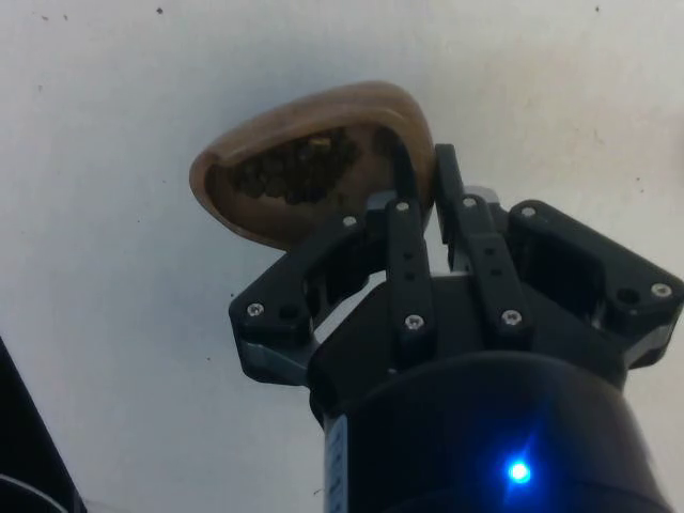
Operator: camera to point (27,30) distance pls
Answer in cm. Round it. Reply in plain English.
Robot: The camera sees point (27,30) at a depth of 36 centimeters.
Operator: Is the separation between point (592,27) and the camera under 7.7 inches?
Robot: no
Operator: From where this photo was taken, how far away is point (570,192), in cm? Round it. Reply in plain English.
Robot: From the viewpoint of this photo, point (570,192) is 36 centimeters away.
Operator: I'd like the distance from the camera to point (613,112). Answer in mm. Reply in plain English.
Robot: Point (613,112) lies at roughly 331 millimeters from the camera.
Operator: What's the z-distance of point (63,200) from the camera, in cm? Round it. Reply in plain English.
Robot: Along the camera's viewing axis, point (63,200) is 42 centimeters out.
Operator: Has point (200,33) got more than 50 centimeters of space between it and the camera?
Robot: no
